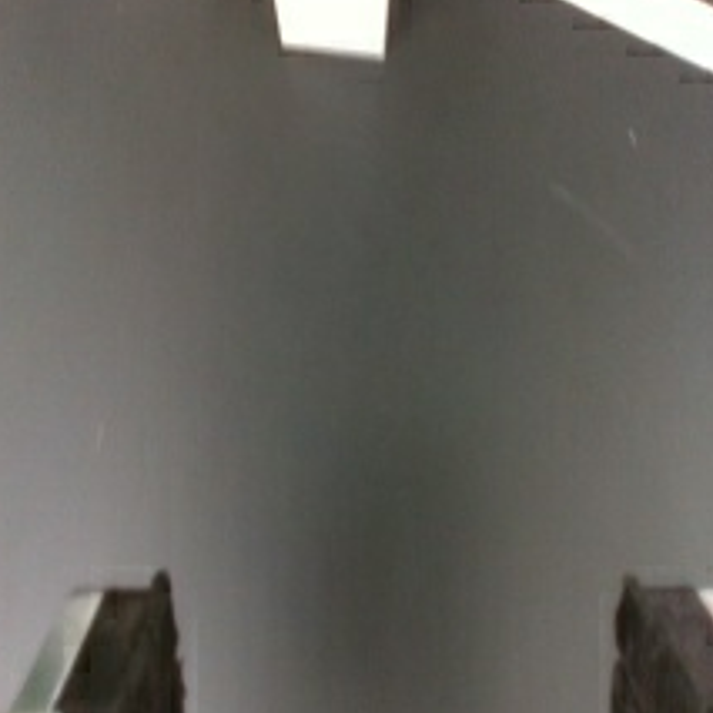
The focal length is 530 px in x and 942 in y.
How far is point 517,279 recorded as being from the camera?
0.152 meters

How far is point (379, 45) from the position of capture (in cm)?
15.6

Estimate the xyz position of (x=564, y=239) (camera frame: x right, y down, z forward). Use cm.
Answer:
(6.0, -1.9, 15.2)

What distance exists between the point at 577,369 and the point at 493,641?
49 mm

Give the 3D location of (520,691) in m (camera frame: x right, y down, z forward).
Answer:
(0.043, 0.050, 0.140)

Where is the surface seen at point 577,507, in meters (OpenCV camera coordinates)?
(0.061, 0.023, 0.145)

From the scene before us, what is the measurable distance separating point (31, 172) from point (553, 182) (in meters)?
0.152

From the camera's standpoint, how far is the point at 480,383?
0.489ft

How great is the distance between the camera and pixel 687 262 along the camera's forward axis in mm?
150

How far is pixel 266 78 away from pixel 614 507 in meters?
0.120

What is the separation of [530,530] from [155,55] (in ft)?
0.436

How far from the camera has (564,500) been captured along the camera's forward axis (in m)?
0.145

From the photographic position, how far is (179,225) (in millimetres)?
154

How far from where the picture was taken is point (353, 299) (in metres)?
0.151

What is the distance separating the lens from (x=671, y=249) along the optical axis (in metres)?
0.151

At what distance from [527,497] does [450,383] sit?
27 mm

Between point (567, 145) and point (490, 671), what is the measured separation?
0.287 ft

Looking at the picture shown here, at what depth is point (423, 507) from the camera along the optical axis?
14.6 centimetres
